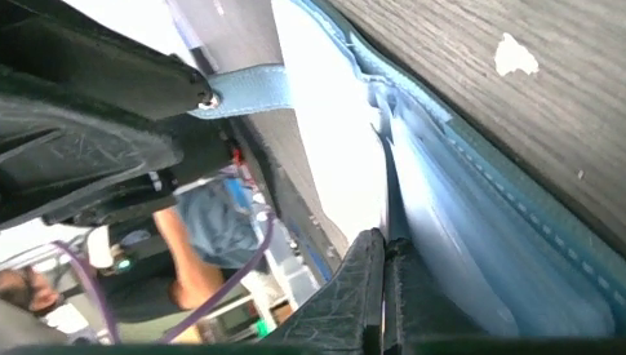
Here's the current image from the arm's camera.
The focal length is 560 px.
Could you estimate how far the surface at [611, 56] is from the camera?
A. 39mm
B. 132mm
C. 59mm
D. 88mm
C
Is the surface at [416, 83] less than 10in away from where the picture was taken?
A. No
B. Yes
B
